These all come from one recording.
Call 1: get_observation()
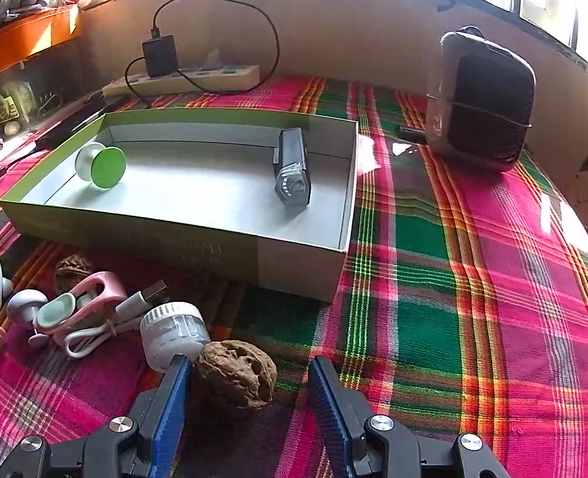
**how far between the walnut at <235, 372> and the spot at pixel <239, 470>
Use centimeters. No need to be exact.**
4 cm

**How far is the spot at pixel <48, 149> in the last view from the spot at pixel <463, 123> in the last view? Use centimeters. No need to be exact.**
46 cm

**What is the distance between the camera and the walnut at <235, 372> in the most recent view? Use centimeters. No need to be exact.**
10 cm

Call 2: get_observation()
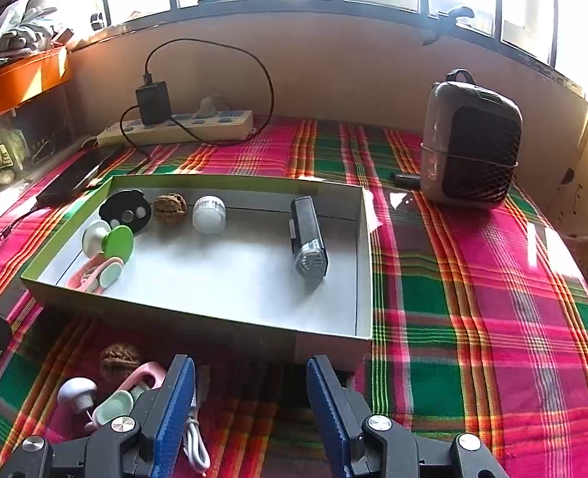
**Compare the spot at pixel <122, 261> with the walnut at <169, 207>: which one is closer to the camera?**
the spot at pixel <122, 261>

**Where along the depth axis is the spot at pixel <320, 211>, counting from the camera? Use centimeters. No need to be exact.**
27 cm

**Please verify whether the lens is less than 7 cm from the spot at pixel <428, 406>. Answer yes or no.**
no

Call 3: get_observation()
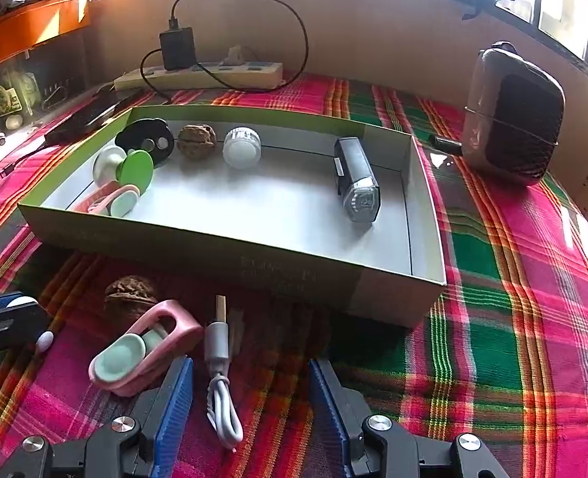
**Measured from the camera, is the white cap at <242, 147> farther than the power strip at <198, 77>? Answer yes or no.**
no

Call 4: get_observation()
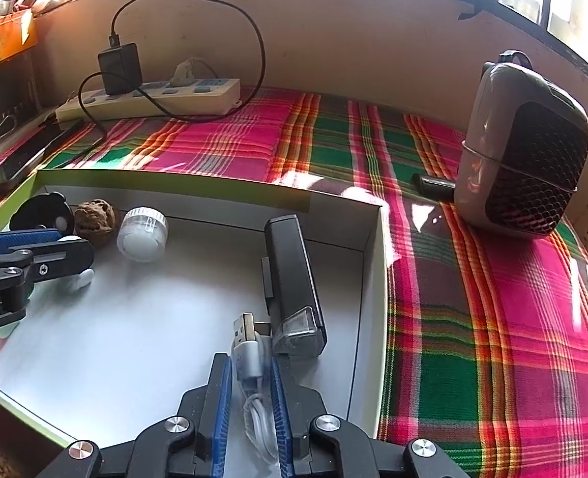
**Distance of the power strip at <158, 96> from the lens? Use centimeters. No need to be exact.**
32 cm

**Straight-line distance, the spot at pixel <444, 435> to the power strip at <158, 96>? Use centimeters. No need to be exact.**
40 cm

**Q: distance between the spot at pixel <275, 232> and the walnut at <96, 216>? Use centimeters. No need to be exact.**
10 cm

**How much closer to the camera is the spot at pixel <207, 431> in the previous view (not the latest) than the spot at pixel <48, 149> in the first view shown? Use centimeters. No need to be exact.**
19 cm

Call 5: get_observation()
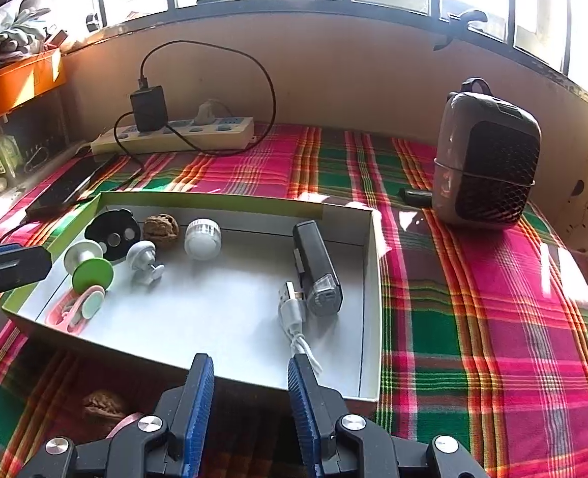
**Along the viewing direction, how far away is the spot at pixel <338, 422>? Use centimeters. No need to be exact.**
7 cm

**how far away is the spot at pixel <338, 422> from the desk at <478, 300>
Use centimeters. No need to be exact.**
20 cm

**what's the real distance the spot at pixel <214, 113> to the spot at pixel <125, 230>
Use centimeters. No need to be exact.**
29 cm

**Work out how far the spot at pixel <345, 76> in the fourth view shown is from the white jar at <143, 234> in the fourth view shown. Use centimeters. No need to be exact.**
36 cm

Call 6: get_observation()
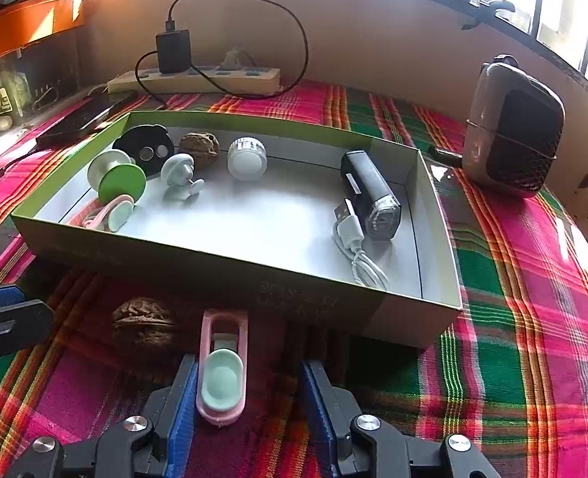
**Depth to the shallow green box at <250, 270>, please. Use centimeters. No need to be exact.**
12 cm

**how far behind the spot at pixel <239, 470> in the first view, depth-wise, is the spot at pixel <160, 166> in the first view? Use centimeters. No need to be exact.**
15 cm

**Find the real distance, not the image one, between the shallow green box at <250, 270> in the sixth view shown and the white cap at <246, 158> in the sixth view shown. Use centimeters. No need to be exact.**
11 cm

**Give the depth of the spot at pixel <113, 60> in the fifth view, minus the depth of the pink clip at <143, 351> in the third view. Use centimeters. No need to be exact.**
34 cm

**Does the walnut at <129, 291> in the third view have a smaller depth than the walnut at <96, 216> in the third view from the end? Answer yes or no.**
yes

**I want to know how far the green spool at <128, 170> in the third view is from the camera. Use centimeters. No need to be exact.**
18 cm

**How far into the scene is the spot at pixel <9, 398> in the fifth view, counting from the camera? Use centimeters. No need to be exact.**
12 cm

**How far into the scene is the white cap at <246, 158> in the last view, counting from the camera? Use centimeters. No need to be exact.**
21 cm

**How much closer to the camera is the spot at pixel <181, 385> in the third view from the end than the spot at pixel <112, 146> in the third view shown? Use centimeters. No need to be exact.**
7 cm

